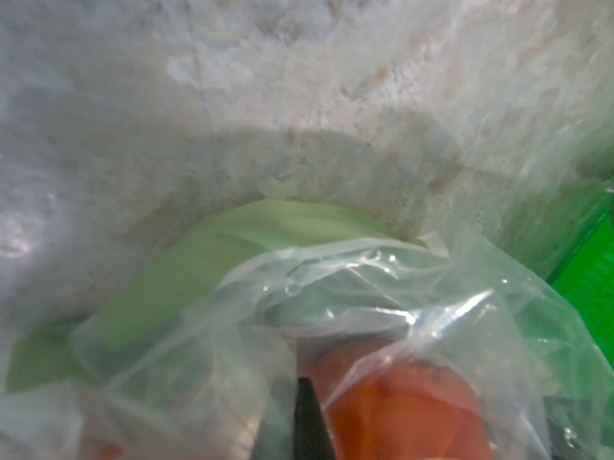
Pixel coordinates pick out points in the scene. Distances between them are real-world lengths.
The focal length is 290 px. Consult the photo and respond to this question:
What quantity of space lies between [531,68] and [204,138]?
111 mm

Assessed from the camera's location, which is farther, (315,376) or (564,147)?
(564,147)

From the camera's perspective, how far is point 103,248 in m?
0.066

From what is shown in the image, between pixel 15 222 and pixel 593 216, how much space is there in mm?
283

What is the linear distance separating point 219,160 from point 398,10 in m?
0.055

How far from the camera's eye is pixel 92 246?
64mm

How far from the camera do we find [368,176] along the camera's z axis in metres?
0.093

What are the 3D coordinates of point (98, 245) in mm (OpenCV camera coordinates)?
(-49, 3, 65)

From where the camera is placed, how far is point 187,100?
5.9 centimetres

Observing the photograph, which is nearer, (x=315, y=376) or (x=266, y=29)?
(x=266, y=29)

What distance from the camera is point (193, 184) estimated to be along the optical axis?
6.8 centimetres

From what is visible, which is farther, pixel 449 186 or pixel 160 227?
pixel 449 186

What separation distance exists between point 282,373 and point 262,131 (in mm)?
66

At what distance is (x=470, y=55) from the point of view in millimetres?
88

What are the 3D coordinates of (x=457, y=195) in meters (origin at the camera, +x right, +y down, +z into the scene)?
(0.060, -0.013, 0.120)

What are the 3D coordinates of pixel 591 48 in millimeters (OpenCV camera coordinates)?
(104, -63, 112)

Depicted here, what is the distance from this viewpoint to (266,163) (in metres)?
0.075

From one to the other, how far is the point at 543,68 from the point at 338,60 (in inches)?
3.29

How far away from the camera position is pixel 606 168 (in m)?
0.170

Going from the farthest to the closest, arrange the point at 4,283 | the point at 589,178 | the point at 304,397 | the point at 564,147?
the point at 589,178 → the point at 564,147 → the point at 304,397 → the point at 4,283

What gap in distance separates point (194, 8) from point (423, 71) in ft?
0.204

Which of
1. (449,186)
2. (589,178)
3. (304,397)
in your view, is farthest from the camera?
(589,178)

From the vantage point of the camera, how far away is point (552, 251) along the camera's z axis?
0.198 m
